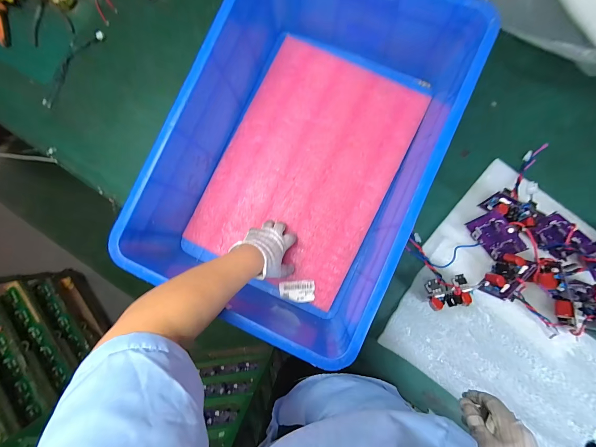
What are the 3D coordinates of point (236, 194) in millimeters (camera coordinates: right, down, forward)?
(-139, -65, 611)

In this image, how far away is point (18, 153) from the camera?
1558mm

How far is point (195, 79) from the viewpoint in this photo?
0.444 m

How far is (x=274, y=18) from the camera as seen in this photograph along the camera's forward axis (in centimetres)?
59.1

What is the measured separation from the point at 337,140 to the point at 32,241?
6.273ft

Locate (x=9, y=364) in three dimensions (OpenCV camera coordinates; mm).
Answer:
(-975, 476, 921)

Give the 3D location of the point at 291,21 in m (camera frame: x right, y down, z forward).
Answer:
(-0.014, -0.458, 0.617)

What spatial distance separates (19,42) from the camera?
28.13 inches

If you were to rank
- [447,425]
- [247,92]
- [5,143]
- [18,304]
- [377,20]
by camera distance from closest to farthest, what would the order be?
[447,425] → [377,20] → [247,92] → [18,304] → [5,143]

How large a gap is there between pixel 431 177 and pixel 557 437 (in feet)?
1.952

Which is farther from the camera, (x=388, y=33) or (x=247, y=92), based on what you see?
(x=247, y=92)

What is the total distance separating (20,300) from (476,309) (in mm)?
1563

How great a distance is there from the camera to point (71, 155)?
0.668 metres

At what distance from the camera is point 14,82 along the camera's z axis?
2.300 ft

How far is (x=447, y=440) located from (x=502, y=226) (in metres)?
0.413

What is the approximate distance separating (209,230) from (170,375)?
0.413 meters

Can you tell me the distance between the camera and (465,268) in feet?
1.819

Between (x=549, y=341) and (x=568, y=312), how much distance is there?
0.315ft

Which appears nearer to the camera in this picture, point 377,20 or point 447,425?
point 447,425

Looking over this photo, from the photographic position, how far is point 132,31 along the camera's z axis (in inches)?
26.94

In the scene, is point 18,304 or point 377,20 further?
point 18,304

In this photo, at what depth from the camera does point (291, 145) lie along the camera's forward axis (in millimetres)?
611

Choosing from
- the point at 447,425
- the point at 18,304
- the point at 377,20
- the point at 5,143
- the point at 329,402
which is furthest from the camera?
the point at 5,143
